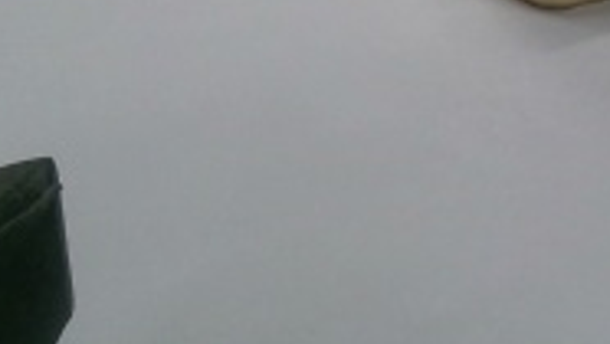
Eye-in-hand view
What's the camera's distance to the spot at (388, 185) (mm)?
About 256 mm from the camera.
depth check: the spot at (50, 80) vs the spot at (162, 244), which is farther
The spot at (50, 80) sits farther back.
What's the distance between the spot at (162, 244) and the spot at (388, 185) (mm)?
Looks like 82 mm.
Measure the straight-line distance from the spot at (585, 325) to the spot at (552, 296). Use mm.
That's roughly 13 mm.
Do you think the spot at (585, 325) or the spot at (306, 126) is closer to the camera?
That's the spot at (585, 325).
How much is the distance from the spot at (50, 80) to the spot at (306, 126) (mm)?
About 120 mm, straight-line.
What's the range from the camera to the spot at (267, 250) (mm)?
Estimated at 232 mm.
